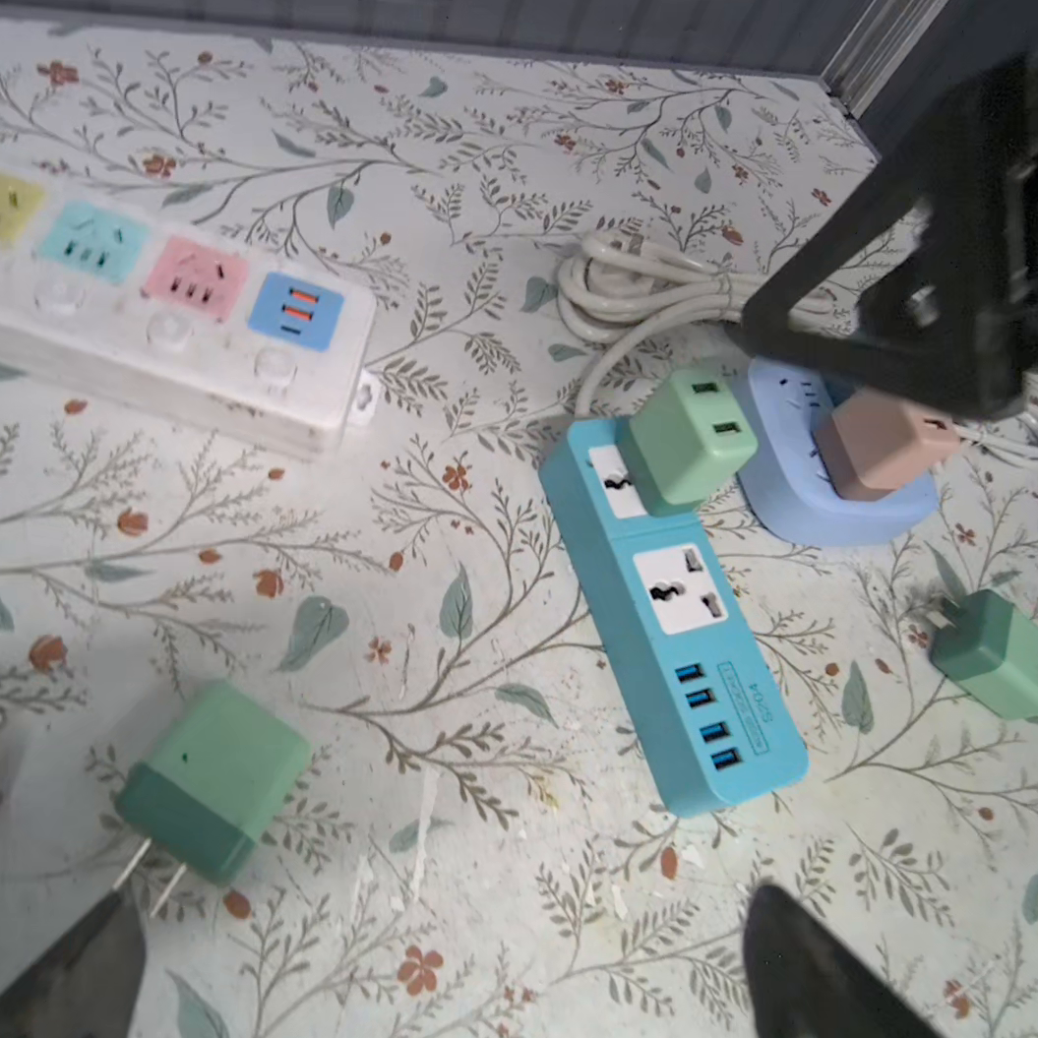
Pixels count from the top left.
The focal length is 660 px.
Operator: Suppose a toy car drives from the dark-green adapter straight to the photo's left side. Does it have to cross the middle of the photo?
a) no
b) yes
Robot: a)
Operator: To spot the dark-green adapter near the end of an edge-to-edge sweep of the photo, should the sweep begin at the left or right edge?
a) left
b) right
Robot: b)
